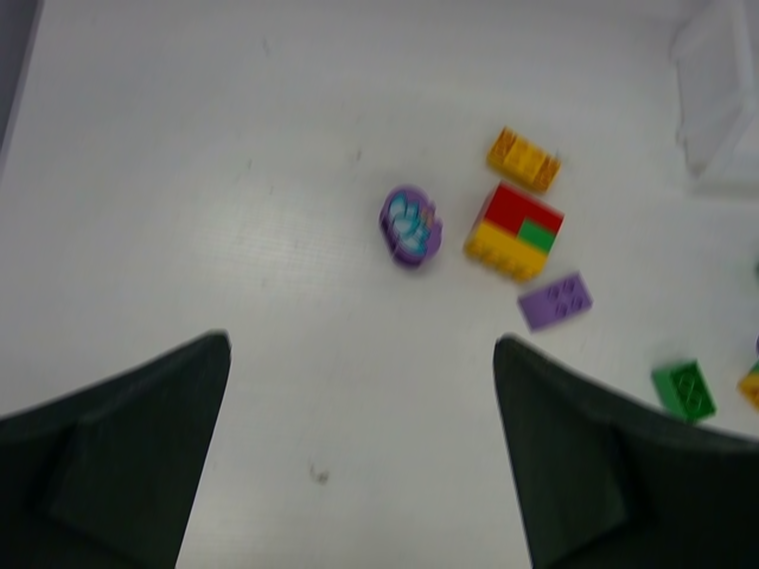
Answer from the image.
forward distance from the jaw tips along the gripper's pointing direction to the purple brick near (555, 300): 162 mm
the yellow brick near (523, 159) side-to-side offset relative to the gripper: Right 136 mm
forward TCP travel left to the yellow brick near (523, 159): 270 mm
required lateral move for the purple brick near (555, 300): Right
